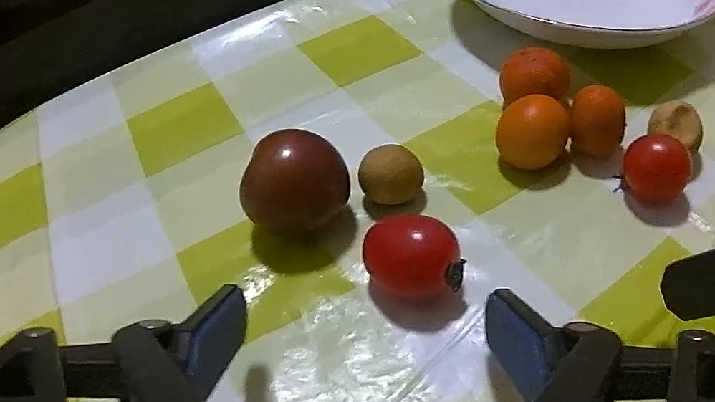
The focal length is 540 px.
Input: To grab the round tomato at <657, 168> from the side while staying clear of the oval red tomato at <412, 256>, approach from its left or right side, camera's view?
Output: right
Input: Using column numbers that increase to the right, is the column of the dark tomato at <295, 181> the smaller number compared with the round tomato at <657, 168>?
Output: yes
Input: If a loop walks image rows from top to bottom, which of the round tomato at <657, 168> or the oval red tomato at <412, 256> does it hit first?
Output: the round tomato
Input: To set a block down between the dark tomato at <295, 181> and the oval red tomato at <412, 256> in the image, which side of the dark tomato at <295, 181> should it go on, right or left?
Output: right
